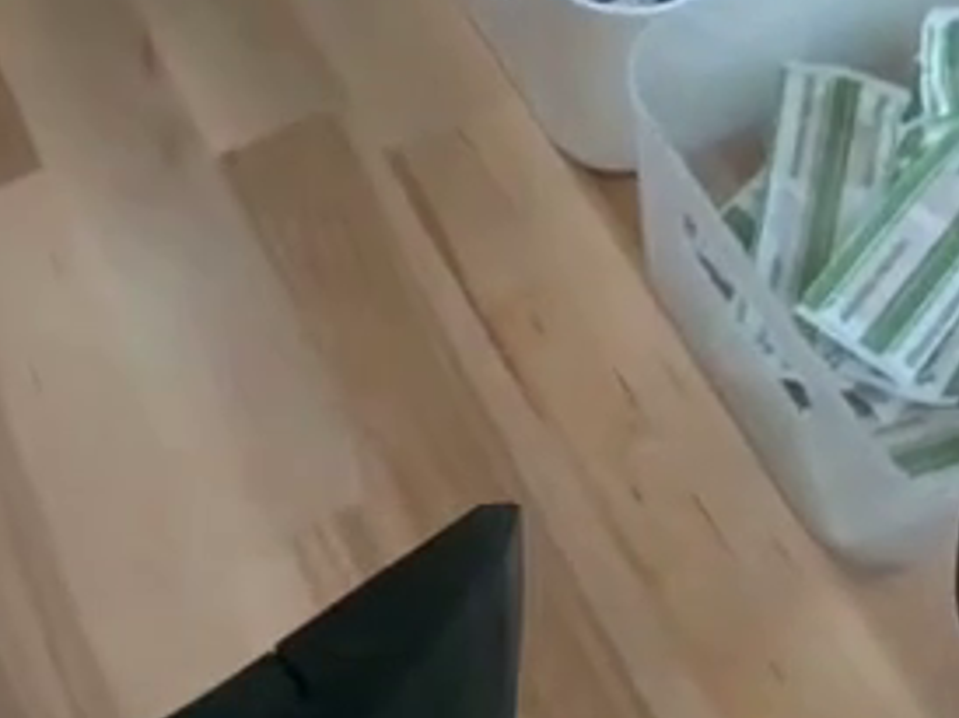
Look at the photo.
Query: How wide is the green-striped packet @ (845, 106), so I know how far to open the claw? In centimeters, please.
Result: 2.9 centimeters
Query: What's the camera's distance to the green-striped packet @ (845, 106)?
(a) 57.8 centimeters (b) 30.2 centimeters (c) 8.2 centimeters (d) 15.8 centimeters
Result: b
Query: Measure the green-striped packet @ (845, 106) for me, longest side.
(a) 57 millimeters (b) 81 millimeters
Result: a
